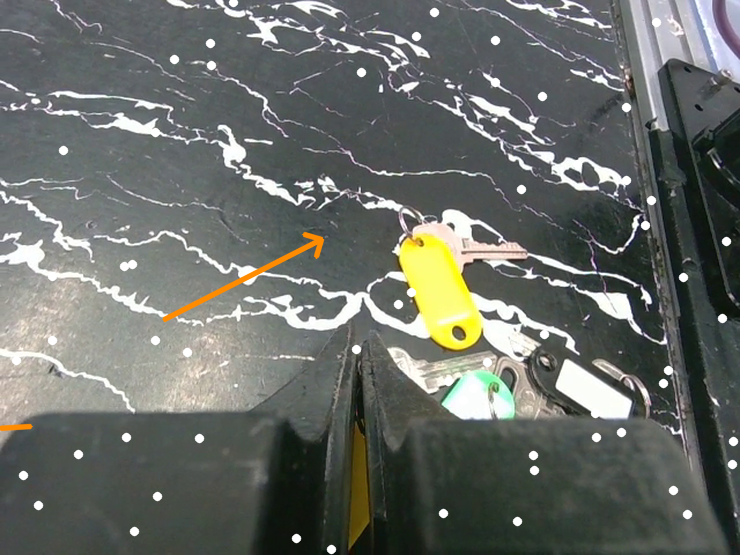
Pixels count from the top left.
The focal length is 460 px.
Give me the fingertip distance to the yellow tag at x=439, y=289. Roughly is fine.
The yellow tag at x=439, y=289 sits 41 millimeters from the gripper's fingertips.
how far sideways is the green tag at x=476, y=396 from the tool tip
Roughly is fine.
Laterally, the green tag at x=476, y=396 lies away from the gripper tips by 41 millimeters right.
